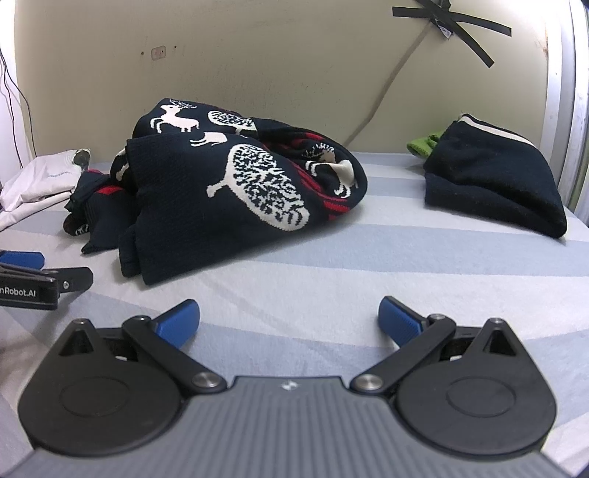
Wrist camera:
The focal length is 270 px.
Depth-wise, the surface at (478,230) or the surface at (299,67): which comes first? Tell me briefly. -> The surface at (478,230) is closest.
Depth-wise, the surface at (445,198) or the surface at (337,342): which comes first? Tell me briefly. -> The surface at (337,342) is closest.
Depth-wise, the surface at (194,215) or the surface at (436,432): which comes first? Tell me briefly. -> The surface at (436,432) is closest.
